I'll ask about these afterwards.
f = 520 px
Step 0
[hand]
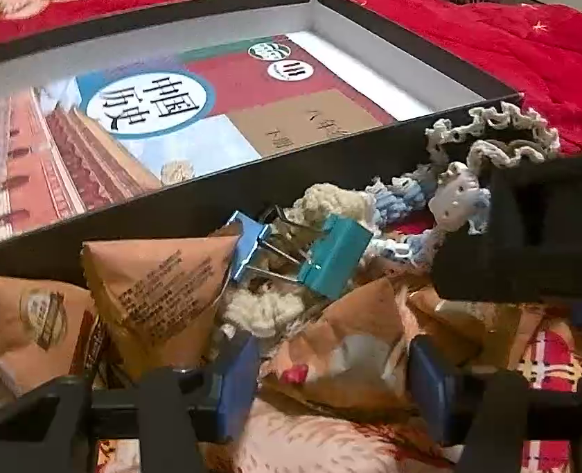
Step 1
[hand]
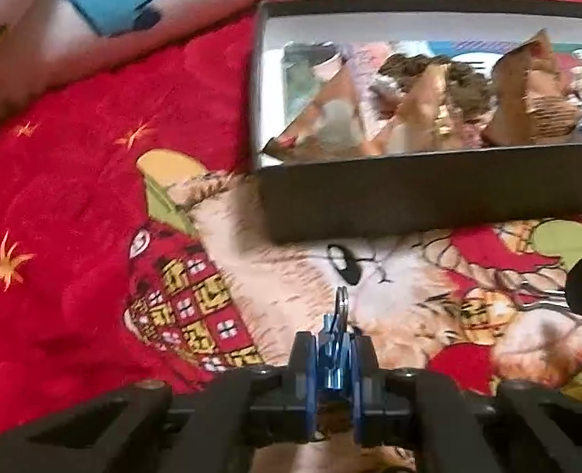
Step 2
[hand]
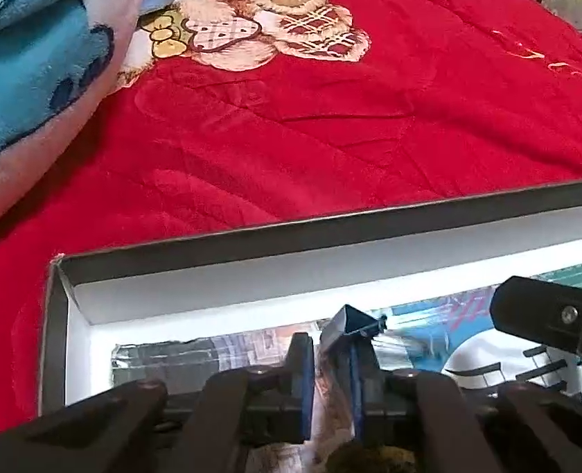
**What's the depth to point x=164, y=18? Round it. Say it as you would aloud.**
thirty-eight centimetres

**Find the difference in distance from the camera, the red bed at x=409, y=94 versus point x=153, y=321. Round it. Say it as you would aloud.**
thirteen centimetres

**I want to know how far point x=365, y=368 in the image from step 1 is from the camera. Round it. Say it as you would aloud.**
eleven centimetres

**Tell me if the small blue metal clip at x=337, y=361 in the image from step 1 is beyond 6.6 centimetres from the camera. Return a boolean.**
true

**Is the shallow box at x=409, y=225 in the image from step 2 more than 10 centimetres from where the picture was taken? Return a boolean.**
true

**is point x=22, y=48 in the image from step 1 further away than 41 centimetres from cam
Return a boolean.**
false

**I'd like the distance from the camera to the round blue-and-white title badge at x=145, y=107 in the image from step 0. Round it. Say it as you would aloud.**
twenty-nine centimetres

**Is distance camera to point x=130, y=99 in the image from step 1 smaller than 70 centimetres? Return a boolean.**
true

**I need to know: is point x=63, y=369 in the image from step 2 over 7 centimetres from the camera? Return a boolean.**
true

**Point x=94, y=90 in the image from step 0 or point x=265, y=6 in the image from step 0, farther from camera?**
point x=265, y=6 in the image from step 0

